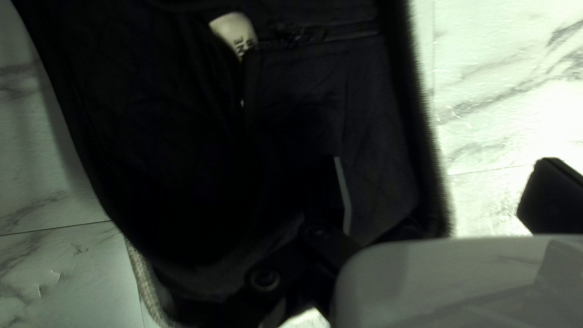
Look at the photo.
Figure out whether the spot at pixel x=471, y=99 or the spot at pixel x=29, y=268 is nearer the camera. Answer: the spot at pixel x=29, y=268
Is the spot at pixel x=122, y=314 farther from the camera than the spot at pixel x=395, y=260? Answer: yes
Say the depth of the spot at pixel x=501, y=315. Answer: 0.061 metres
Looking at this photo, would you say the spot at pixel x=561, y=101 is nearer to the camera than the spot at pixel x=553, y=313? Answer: no
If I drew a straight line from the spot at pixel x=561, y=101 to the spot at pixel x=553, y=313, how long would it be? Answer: 0.433 metres
